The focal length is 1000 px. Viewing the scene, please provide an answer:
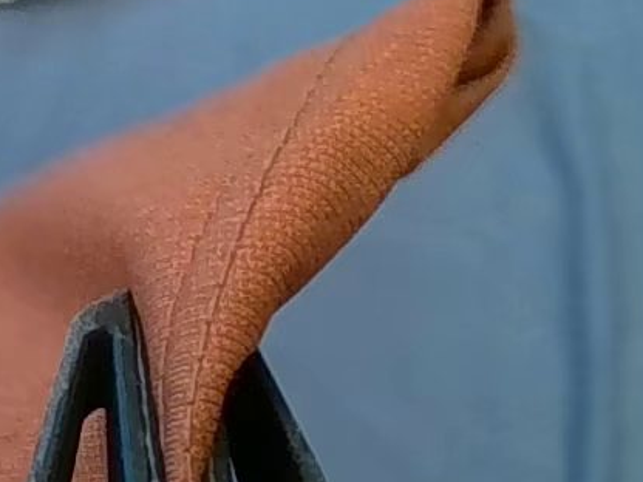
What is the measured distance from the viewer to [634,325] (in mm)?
571

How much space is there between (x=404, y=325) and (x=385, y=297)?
23mm

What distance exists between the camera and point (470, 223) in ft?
2.09

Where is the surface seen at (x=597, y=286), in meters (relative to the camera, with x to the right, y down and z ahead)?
(0.143, 0.027, 0.591)

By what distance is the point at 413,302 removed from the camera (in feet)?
1.98

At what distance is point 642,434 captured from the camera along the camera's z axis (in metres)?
0.53

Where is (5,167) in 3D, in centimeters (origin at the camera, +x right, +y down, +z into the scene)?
(-24.1, -5.9, 74.1)

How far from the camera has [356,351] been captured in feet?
1.92

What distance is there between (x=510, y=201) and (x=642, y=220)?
0.231 feet

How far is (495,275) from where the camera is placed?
0.61 m

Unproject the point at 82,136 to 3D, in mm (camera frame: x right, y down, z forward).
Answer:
(-181, -81, 746)

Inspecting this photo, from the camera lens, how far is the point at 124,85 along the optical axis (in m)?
0.77

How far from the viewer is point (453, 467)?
531 mm

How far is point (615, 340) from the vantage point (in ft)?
1.86
